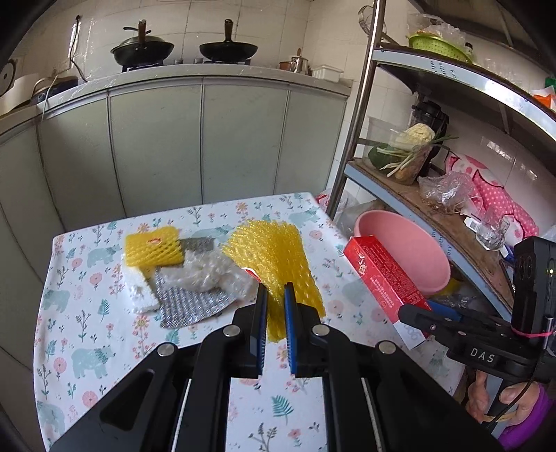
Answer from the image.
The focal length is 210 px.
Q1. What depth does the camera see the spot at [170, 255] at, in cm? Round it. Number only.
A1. 24

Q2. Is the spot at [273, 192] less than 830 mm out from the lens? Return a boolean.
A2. false

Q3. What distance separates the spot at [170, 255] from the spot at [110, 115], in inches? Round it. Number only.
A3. 30

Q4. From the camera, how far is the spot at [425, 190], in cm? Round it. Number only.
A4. 44

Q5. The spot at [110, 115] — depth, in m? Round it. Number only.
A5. 0.54

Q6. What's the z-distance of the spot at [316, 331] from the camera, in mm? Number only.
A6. 75

